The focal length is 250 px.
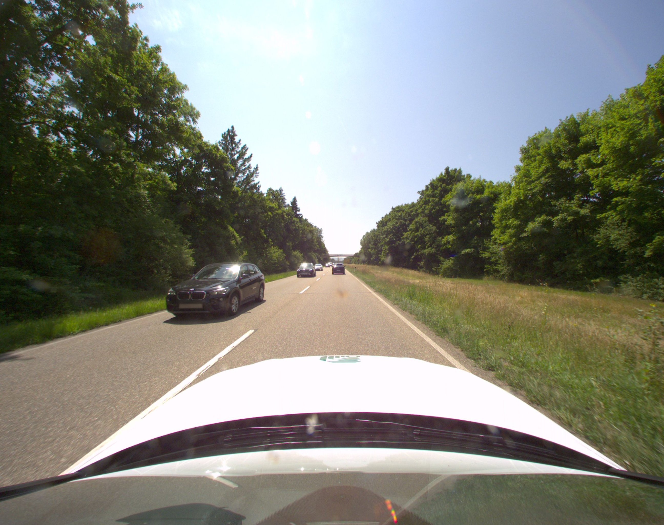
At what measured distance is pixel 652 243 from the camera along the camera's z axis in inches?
481

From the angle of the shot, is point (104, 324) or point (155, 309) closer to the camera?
point (104, 324)

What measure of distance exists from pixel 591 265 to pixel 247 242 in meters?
34.0

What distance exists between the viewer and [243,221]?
35.1 m

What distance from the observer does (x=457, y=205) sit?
32.1m

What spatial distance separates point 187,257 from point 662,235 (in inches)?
983

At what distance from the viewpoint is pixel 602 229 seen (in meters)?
17.4

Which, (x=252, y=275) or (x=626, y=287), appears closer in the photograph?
(x=252, y=275)

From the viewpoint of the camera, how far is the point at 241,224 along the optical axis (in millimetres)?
34656

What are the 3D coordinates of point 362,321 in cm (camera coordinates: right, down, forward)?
(70, 158, 664)

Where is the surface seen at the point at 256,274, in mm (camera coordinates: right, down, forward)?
(-3042, 523, 9441)

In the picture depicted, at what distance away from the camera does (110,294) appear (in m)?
10.9

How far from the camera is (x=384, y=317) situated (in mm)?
6853

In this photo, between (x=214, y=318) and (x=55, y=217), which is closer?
(x=214, y=318)

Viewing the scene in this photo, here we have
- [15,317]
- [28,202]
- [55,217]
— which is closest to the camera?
[15,317]

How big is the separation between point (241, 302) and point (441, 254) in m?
34.6

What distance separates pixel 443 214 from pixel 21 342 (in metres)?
40.6

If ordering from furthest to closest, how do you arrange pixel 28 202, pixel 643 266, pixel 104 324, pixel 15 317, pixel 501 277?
pixel 501 277
pixel 643 266
pixel 28 202
pixel 15 317
pixel 104 324

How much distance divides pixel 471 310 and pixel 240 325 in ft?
20.3

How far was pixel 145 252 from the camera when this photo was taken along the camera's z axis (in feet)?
45.4

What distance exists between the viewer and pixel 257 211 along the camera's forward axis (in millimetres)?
35802

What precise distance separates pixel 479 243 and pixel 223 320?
30.1 meters

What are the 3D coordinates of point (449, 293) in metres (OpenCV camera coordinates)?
(4.07, 1.17, 8.95)
